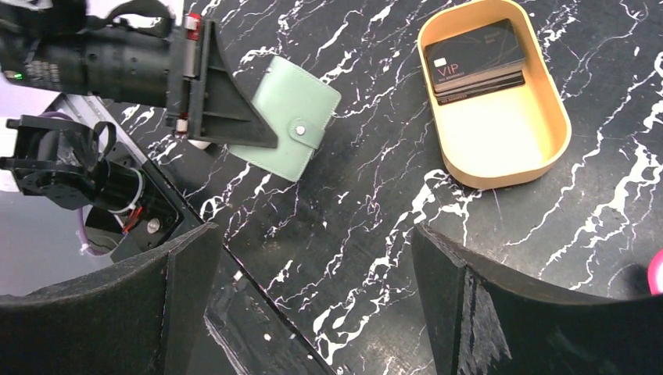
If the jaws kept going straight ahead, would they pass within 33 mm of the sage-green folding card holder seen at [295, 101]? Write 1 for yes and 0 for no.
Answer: 0
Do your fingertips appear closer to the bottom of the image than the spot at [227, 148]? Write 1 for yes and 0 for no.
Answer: 1.
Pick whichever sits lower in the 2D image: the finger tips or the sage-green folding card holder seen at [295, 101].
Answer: The finger tips.
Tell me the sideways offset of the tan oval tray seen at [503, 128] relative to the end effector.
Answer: 177 mm right.
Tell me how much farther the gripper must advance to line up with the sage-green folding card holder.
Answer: 201 mm.
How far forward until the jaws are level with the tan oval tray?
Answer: 173 mm.
